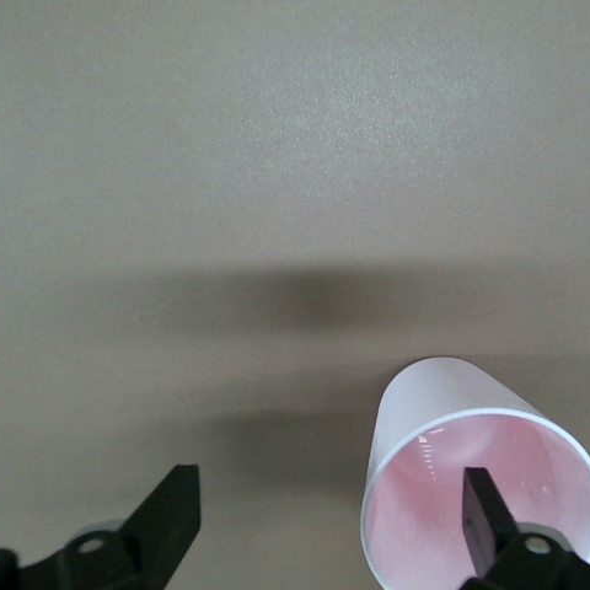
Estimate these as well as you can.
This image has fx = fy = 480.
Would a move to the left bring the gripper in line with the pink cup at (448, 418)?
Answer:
no
